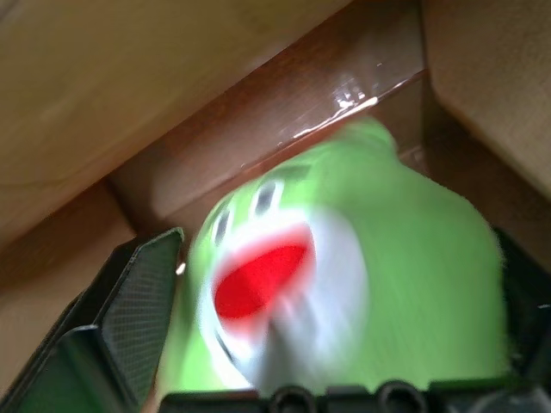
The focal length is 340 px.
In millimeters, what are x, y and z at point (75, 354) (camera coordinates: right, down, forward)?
(-35, 27, 61)

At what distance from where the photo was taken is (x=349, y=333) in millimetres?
73

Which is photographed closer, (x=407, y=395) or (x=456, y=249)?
(x=407, y=395)

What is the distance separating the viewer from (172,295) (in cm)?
8.6

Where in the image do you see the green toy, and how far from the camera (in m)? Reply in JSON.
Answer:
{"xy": [371, 285], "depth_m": 0.075}

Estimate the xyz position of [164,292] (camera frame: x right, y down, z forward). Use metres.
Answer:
(-0.027, 0.022, 0.086)

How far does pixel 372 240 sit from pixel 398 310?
0.018 metres

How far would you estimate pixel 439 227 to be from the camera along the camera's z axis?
0.084 metres

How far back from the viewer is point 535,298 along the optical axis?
0.221ft

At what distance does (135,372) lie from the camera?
0.071 metres

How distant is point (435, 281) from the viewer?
7.5 centimetres

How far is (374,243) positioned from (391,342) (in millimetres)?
24

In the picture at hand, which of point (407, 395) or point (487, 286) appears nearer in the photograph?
point (407, 395)

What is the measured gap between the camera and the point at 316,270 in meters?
0.083

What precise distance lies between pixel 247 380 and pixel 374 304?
0.036 metres

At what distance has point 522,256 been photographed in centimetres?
8.0

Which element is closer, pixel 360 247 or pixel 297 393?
pixel 297 393
